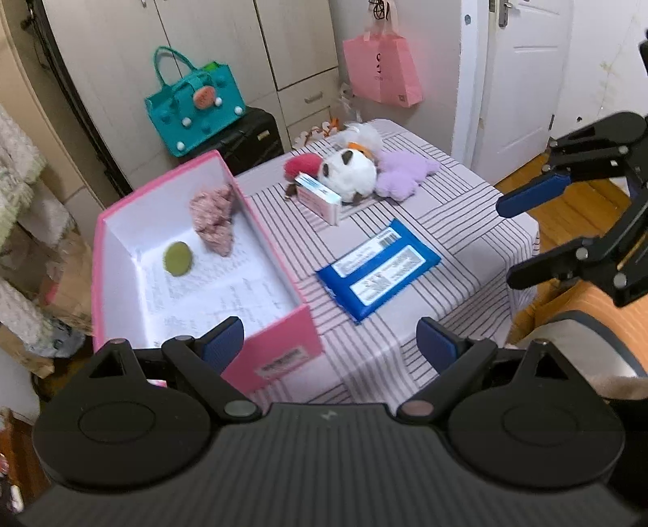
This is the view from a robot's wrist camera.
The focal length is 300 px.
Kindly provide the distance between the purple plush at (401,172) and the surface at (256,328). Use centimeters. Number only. 28.9
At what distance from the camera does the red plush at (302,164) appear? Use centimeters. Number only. 46.4
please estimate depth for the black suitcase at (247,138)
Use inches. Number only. 37.0
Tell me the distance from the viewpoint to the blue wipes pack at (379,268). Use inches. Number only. 13.6
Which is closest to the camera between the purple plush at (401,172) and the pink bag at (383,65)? purple plush
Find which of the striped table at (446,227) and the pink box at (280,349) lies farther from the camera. striped table
